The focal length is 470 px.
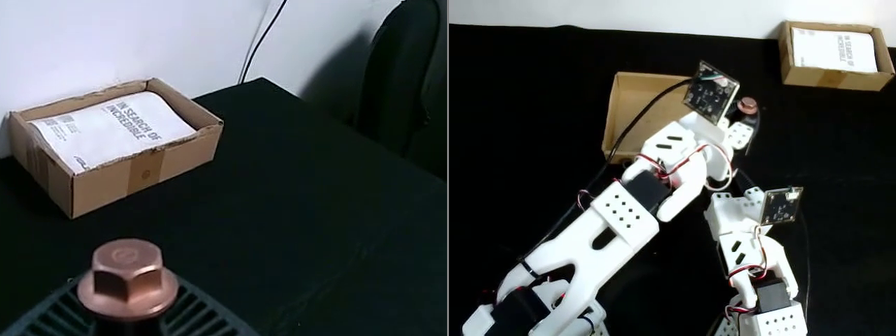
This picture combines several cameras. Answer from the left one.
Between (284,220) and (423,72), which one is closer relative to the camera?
(284,220)

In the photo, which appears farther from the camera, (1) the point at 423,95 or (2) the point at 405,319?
(1) the point at 423,95

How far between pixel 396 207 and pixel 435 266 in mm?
92

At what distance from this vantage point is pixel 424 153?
0.896m

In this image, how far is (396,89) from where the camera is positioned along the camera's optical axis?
76.6 cm

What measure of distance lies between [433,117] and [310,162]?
34.9 cm

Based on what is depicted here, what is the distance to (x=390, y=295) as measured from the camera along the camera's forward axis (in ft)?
1.529

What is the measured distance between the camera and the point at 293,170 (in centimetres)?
60.9

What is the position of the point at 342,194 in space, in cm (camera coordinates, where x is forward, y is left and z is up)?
(58.0, -14.4, -3.3)

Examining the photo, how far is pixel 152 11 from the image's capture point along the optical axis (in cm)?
55.5

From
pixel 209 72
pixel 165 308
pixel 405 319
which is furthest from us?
pixel 209 72

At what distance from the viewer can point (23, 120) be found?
0.494m

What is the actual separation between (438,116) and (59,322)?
88.3 centimetres

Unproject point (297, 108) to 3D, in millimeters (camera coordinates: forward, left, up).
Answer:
(758, -117, 94)

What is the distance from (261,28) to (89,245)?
1.369 feet

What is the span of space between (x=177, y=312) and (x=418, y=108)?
81.0 centimetres

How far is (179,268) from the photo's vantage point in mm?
443

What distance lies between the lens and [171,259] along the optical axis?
452mm

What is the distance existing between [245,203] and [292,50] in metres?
0.327

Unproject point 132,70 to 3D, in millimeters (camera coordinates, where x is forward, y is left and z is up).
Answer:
(579, 113, 122)

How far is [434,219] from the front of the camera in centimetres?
57.3

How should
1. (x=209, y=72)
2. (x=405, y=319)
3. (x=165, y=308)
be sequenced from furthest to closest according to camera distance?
(x=209, y=72) > (x=405, y=319) > (x=165, y=308)

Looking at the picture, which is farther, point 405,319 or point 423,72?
point 423,72
